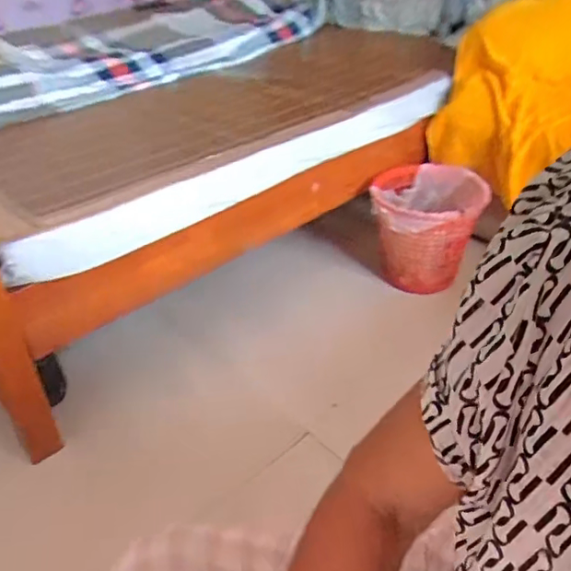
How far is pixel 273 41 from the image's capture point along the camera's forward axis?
2244 mm

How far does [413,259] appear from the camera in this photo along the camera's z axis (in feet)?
4.70

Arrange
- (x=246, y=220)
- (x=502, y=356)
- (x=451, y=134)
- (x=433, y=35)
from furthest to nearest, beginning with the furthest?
(x=433, y=35) → (x=451, y=134) → (x=246, y=220) → (x=502, y=356)

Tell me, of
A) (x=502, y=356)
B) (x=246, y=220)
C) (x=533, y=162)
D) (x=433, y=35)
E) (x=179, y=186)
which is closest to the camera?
(x=502, y=356)

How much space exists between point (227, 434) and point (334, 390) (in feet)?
0.98

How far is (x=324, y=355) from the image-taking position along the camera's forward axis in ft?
4.83

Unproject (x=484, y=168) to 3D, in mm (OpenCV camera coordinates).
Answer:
(526, -310, 1462)

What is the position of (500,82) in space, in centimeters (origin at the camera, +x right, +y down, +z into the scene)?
(56.8, -53.6, 146.3)

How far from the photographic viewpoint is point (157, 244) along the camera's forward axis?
110.0 cm

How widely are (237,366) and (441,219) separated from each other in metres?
0.63

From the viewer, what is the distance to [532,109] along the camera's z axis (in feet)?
4.78

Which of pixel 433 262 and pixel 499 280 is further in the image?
pixel 433 262

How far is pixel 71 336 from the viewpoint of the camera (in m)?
1.03

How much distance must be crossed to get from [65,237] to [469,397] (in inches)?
34.26

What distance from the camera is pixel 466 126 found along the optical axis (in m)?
1.64

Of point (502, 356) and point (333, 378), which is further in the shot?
point (333, 378)

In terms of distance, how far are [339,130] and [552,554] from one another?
1.28 meters

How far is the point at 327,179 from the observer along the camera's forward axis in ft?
4.44

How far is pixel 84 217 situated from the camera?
0.97m

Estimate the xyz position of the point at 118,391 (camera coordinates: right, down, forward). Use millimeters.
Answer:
(-401, 255, 1329)

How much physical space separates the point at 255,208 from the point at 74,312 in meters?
0.45

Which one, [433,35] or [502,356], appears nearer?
[502,356]

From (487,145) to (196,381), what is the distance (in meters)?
0.97
